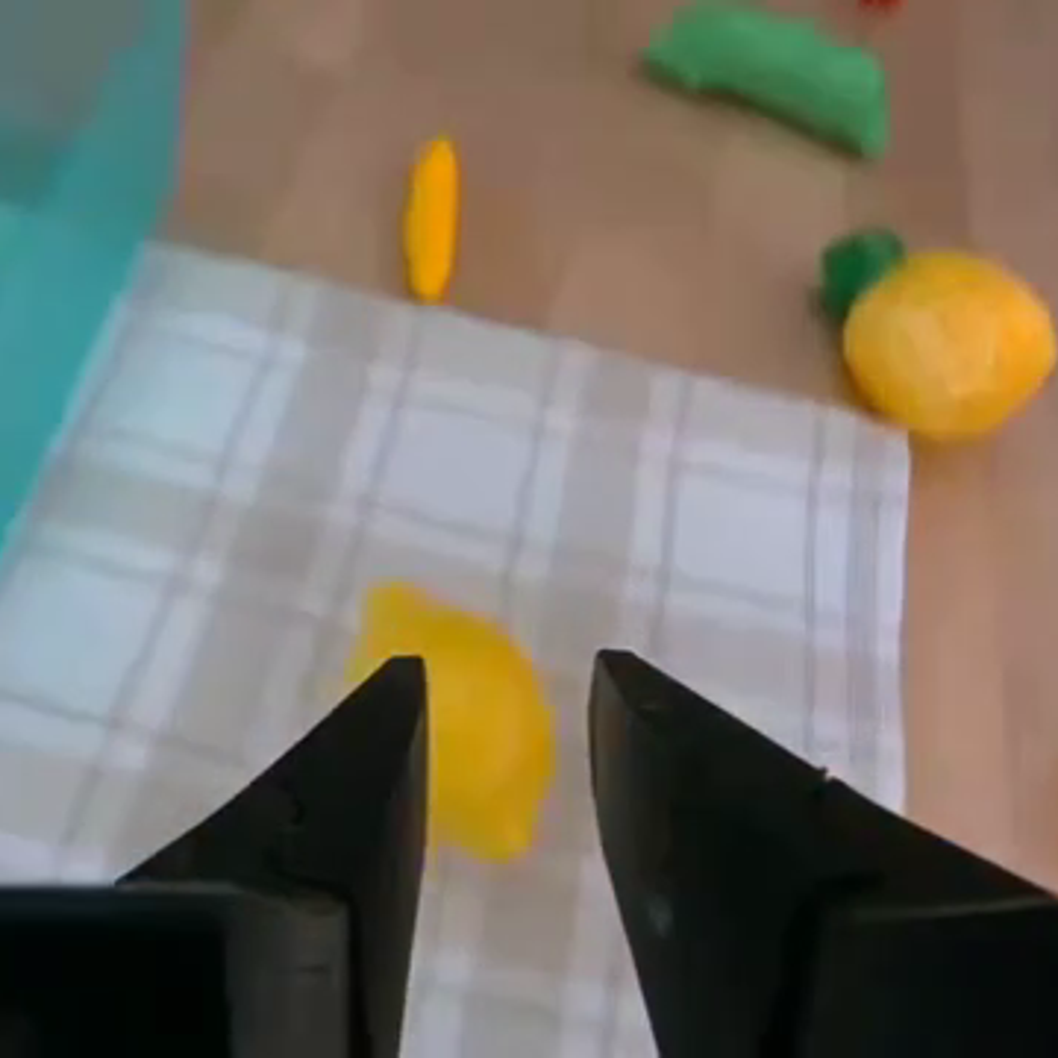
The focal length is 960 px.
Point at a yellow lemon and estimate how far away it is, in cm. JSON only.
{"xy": [468, 715], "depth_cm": 18.5}
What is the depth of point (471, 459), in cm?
25.8
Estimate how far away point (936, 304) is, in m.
0.266
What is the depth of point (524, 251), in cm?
30.7
